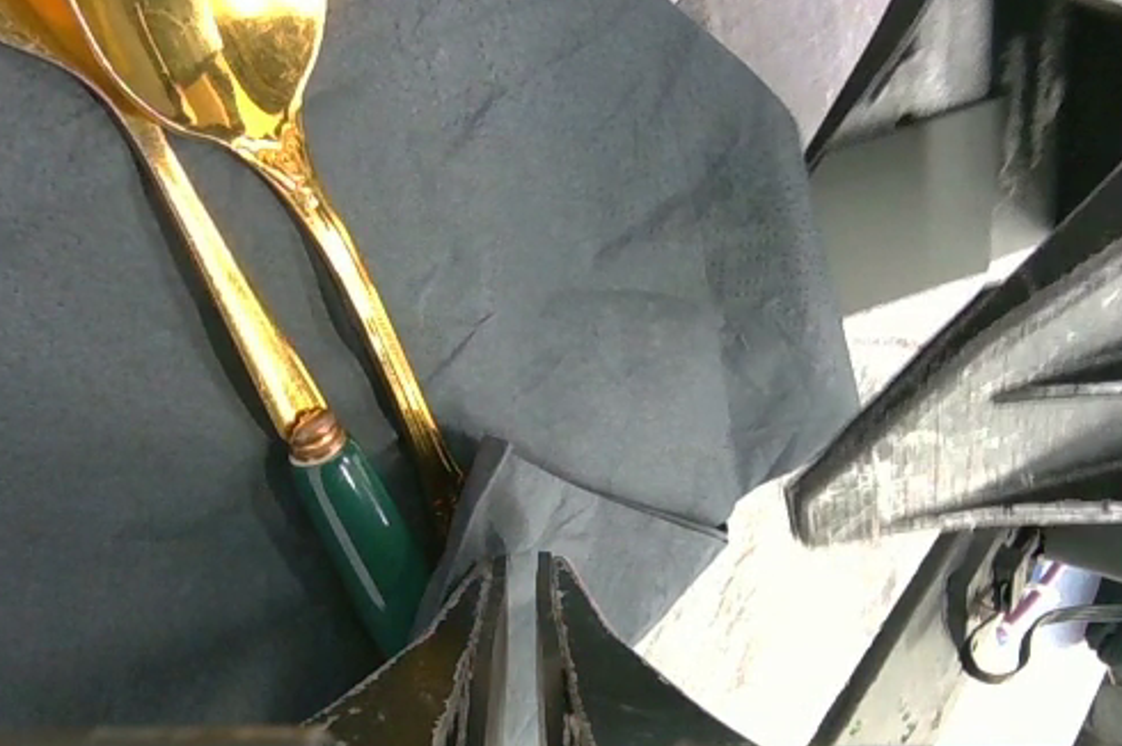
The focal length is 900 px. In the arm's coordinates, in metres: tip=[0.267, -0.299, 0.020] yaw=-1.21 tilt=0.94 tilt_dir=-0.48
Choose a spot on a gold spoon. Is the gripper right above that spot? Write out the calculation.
Gold spoon: at (202, 8)
Spot straight below the gripper: (467, 560)
Gap right in the picture ≈ -0.044 m
Gap up in the picture ≈ 0.082 m
Picture right, in the arm's axes = (cos(yaw), sin(yaw)) = (cos(-1.21), sin(-1.21)) = (0.353, -0.936)
Picture up, in the arm's axes = (-sin(yaw), cos(yaw)) = (0.936, 0.353)
Move = gap right · picture right + gap up · picture up = -0.044 · (0.353, -0.936) + 0.082 · (0.936, 0.353) = (0.061, 0.070) m
Goal = tip + move = (0.267, -0.299) + (0.061, 0.070) = (0.328, -0.229) m
Length of the move = √(0.061² + 0.070²) = 0.093 m
Lined up (within 0.02 m)? 0.093 ≥ 0.02, so no
